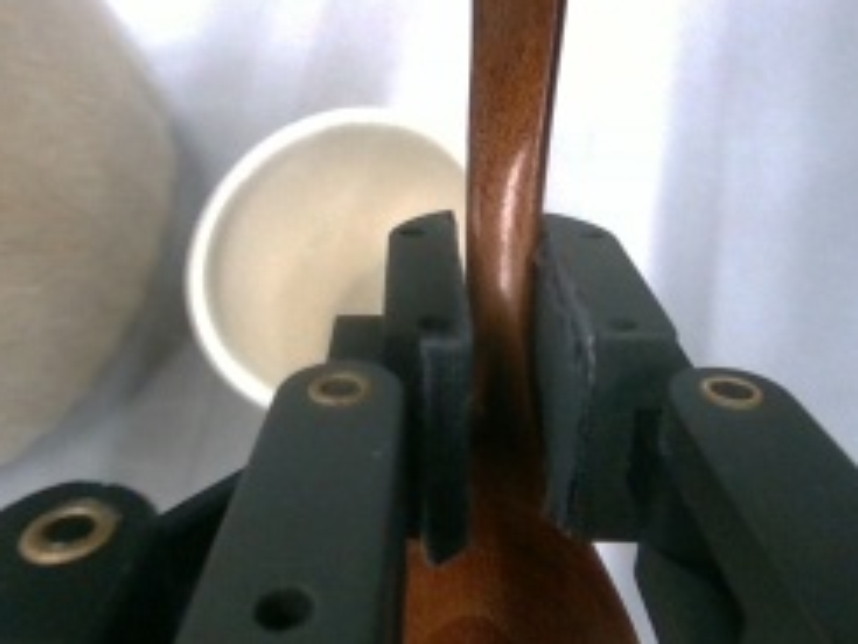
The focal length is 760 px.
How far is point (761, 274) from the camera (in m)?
0.197
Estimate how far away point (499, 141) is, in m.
0.097
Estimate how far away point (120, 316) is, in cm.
19.9
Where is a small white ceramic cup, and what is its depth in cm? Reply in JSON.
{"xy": [351, 173], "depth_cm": 16.2}
